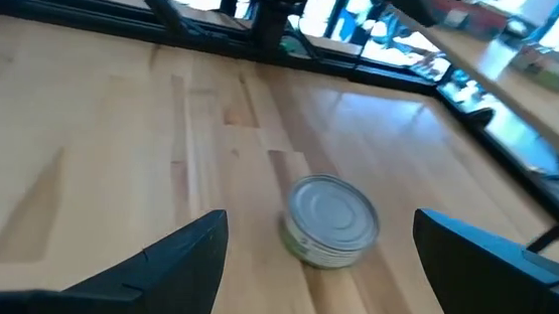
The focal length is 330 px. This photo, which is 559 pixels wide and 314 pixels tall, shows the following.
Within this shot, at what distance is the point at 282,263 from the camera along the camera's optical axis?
0.879 feet

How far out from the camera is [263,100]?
1.508 ft

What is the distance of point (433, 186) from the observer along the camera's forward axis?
1.371 ft

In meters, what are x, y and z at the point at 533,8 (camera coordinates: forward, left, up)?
(3.209, -2.577, 1.510)

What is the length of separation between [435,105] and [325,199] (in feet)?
1.512

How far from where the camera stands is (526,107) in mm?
302

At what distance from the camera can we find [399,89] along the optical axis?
2.097 feet

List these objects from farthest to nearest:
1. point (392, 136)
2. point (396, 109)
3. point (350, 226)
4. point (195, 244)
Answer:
point (396, 109) → point (392, 136) → point (350, 226) → point (195, 244)

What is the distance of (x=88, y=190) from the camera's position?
269 mm

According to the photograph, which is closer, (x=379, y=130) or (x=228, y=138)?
(x=228, y=138)

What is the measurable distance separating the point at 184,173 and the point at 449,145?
16.66 inches

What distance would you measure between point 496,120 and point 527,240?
0.297 meters

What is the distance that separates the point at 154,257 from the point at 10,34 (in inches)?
18.85

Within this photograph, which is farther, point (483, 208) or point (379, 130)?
point (379, 130)

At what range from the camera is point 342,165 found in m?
0.396

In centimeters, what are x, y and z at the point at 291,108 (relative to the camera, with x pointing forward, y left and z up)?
(46.5, -1.8, 6.9)

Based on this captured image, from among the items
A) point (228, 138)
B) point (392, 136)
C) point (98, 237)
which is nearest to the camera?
point (98, 237)

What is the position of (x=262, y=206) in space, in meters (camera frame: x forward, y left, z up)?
(0.309, 0.016, -0.047)

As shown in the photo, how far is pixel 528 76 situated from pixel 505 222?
18.5cm

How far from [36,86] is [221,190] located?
0.744ft

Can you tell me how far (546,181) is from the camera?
473 mm

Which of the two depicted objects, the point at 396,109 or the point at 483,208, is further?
the point at 396,109

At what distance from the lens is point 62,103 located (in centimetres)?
34.1
